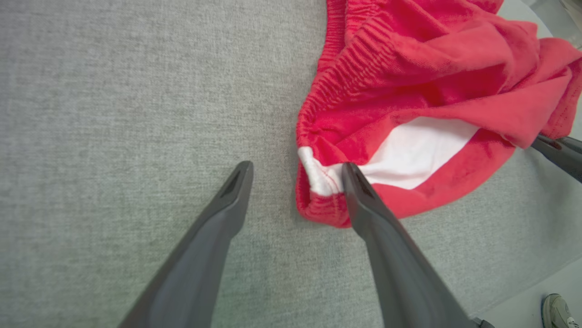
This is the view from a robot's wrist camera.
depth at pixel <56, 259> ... 8 cm
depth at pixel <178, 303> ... 5 cm
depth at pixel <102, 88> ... 10 cm
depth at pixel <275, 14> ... 14 cm
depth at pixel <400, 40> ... 10 cm
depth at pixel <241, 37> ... 13 cm
